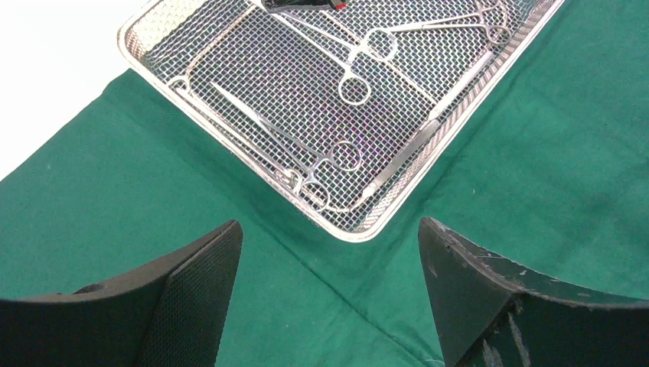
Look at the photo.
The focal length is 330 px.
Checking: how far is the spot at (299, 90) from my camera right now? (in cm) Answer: Estimated at 32.2 centimetres.
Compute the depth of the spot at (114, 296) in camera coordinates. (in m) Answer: It's 0.064 metres away.
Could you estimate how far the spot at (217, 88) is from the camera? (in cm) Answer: 30.8 centimetres or so.
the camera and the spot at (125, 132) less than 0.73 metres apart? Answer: Yes
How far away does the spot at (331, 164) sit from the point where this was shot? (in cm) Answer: 30.7 centimetres, roughly.
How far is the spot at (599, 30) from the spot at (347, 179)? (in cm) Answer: It's about 34.7 centimetres.
